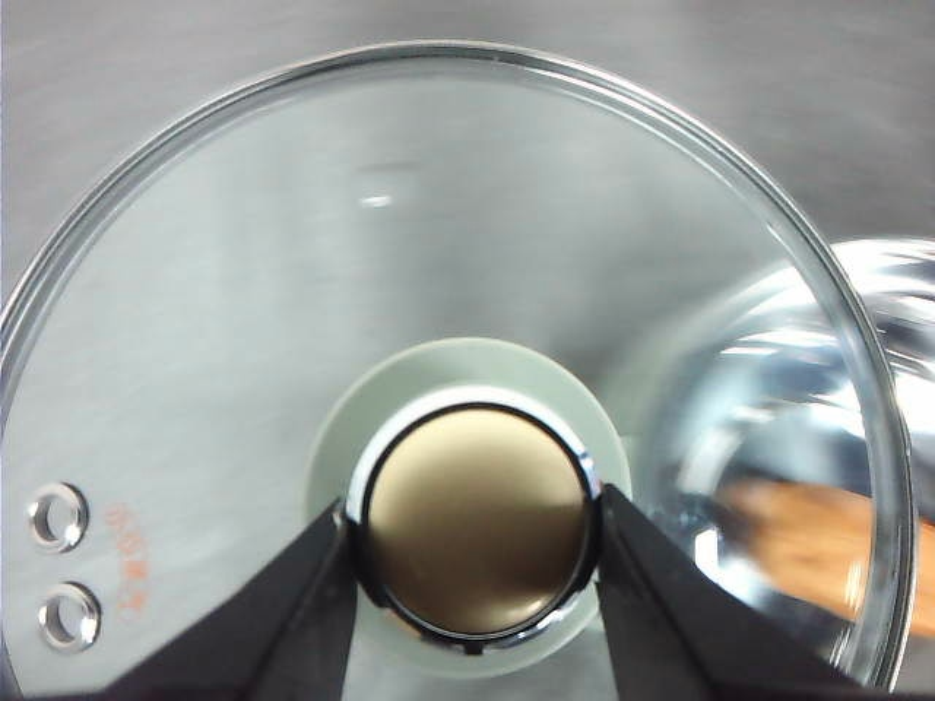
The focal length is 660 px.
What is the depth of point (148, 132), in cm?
40.9
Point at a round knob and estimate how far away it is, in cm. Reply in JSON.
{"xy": [476, 525], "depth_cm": 9.3}
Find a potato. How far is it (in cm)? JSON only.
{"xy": [818, 539], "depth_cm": 30.6}
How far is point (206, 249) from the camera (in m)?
0.398
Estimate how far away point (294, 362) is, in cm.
38.9
